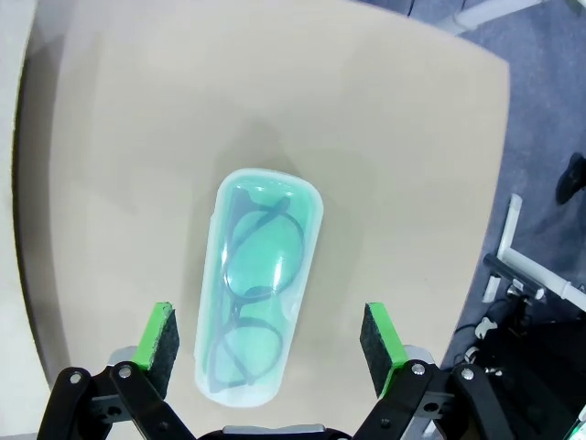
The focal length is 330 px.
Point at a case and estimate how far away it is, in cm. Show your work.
Location: (259, 280)
Edge pixels: (203, 277), (301, 301)
Size in pixels = sqrt((301 - 203)^2 + (301 - 277)^2) = 101 px
Actual size: about 6.3 cm
Distance = focal length * actual size / size in pixels = 330 * 6.3 / 101 = 20.6 cm
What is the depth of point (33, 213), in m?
0.188
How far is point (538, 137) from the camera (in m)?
1.137
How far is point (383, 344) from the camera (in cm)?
11.0
